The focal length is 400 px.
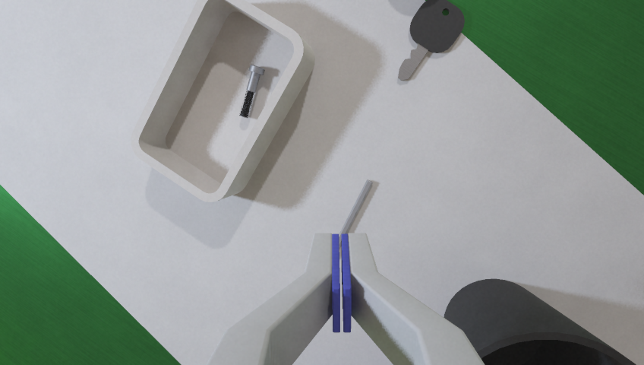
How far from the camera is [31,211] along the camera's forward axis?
0.298m

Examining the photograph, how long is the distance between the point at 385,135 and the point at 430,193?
0.146ft

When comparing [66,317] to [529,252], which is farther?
[66,317]

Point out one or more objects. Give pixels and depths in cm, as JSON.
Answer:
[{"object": "bolt", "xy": [251, 89], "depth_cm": 24.6}, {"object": "key", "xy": [432, 32], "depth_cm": 23.1}, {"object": "tray", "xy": [213, 94], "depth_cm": 25.9}]

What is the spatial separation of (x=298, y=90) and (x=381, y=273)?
0.126 meters

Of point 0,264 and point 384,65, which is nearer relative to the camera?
point 384,65

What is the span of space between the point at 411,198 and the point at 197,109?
0.148 meters

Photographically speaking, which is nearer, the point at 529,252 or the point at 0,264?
the point at 529,252

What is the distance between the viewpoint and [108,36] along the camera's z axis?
270 millimetres

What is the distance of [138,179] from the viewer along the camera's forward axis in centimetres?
27.9

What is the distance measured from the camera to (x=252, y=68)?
24.3cm

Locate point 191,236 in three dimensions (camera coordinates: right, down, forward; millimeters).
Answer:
(-90, 37, 277)

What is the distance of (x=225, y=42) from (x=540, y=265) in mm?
235

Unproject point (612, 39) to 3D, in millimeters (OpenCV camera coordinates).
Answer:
(157, -77, 218)

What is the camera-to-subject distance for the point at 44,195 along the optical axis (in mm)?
295

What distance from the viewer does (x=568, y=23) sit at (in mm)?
221

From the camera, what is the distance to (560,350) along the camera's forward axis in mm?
220

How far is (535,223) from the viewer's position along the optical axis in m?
0.236
